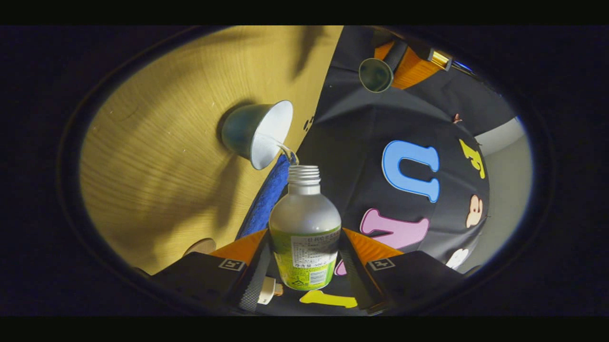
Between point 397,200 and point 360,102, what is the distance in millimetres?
432

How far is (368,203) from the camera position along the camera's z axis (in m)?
0.496

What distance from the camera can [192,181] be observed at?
10.7 cm

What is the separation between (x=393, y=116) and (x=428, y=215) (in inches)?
18.65

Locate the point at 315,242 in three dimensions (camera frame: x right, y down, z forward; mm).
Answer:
(7, 56, 100)

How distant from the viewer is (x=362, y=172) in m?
0.540

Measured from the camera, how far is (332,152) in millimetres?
581

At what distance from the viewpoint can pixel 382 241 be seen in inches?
16.89

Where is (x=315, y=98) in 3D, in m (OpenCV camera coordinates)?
(0.032, -0.289, 0.438)

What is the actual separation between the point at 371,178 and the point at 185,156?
1.820 feet

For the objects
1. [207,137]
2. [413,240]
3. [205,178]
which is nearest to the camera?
[207,137]

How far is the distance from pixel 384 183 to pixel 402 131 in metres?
0.248

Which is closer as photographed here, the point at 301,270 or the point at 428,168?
the point at 301,270

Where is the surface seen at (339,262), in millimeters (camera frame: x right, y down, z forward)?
(113, 337, 423)

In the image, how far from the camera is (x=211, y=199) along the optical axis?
0.494 feet

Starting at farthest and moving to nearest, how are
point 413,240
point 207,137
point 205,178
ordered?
1. point 413,240
2. point 205,178
3. point 207,137

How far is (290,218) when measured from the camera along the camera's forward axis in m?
0.104

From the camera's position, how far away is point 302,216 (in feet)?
0.337

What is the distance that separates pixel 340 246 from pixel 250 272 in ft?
0.265

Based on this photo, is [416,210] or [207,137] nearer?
[207,137]

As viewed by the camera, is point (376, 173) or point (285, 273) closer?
point (285, 273)

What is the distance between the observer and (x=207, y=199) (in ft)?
0.462

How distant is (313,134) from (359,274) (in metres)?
0.578
